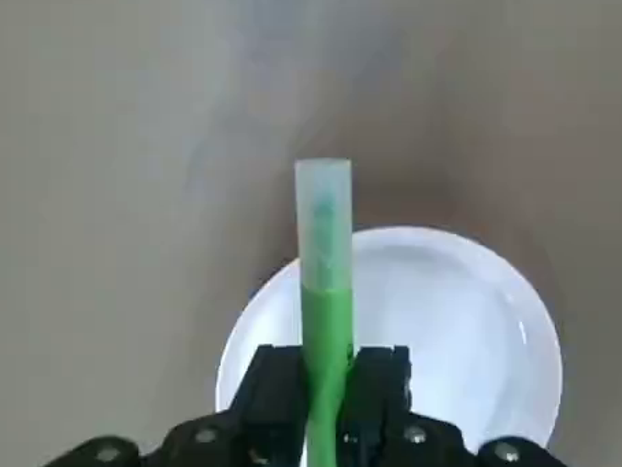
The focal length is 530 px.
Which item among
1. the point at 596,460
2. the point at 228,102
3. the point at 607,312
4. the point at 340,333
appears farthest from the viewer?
the point at 596,460

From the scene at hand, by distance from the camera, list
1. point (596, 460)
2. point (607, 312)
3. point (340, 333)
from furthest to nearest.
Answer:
point (596, 460) → point (607, 312) → point (340, 333)

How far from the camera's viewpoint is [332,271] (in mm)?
128

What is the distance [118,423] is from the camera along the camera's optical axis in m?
0.300

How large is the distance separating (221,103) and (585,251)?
0.695 feet

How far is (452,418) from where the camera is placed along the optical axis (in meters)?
0.297

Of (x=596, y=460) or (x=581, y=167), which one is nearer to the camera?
(x=581, y=167)

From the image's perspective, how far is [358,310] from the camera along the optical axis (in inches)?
11.07

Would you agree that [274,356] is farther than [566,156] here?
No

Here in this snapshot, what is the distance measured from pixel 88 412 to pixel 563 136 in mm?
294

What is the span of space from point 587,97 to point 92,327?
0.287m

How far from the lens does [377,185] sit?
10.79 inches

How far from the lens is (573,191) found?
27.6 cm

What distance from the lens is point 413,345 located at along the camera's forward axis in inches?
11.30

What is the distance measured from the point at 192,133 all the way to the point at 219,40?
0.155 feet

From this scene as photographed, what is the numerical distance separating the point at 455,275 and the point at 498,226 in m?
0.036

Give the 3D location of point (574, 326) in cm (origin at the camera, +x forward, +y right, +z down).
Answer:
(29.3, 15.1, 5.4)

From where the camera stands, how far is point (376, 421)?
0.113 meters

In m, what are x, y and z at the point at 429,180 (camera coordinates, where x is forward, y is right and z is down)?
(0.274, 0.062, -0.028)

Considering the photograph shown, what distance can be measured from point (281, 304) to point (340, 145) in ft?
0.284

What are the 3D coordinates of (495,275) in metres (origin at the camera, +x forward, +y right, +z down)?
(0.273, 0.097, 0.022)

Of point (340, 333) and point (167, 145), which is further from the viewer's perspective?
point (167, 145)

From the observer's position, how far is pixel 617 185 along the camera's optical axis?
275 millimetres
